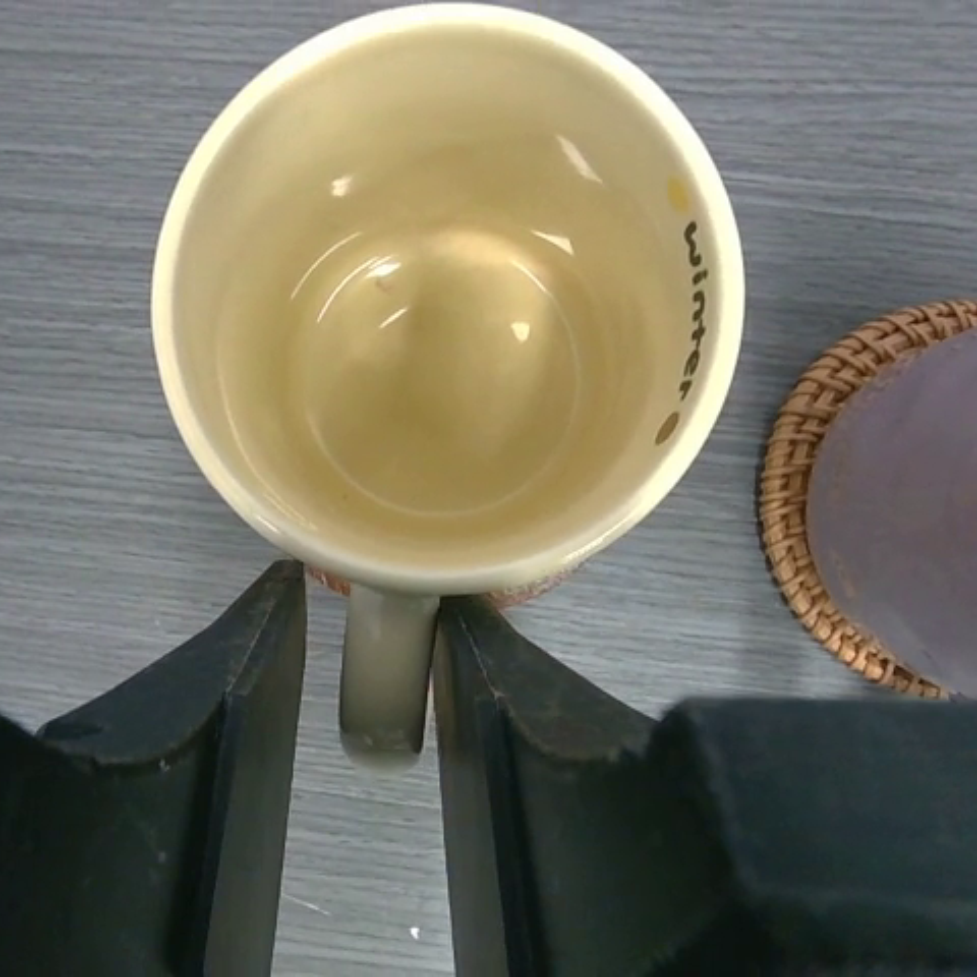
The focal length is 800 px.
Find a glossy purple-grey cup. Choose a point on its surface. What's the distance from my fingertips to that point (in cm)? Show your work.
Where the fingertips would meet: pixel (363, 582), depth ≈ 14.9 cm
Glossy purple-grey cup: pixel (914, 518), depth ≈ 14.4 cm
Ahead = object depth − fingertip depth = 14.4 − 14.9 = -0.5 cm
Right of the fingertips ≈ 10.1 cm
Down from the fingertips ≈ -1.2 cm
Straight-line distance = √(ahead² + right² + down²) = √((-0.5)² + 10.1² + (-1.2)²) = 10.2 cm
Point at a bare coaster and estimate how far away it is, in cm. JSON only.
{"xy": [900, 334], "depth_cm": 19.5}
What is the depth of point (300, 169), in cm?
12.2
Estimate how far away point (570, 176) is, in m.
0.120
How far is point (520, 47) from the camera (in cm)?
10.6
